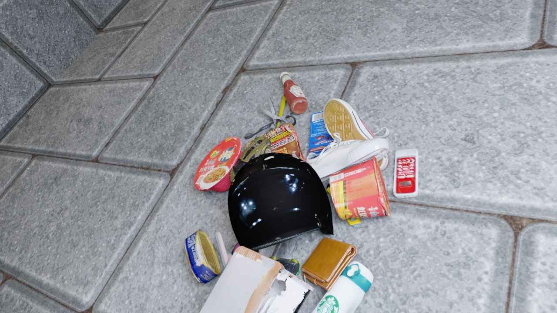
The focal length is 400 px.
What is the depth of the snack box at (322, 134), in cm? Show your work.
Edges: (320, 111), (316, 156)
True size: about 13.0 cm
Size in the image = sqrt((320 - 316)^2 + (156 - 111)^2) = 45 px
Depth = focal length * true size / size in the image = 400 * 13.0 / 45 = 115.6 cm
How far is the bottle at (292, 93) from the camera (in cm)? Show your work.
Edges: (283, 72), (302, 113)
True size: about 15.0 cm
Size in the image = sqrt((302 - 283)^2 + (113 - 72)^2) = 45 px
Depth = focal length * true size / size in the image = 400 * 15.0 / 45 = 133.3 cm
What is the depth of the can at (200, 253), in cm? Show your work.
Edges: (193, 232), (210, 280)
True size: about 13.0 cm
Size in the image = sqrt((210 - 193)^2 + (280 - 232)^2) = 51 px
Depth = focal length * true size / size in the image = 400 * 13.0 / 51 = 102.0 cm
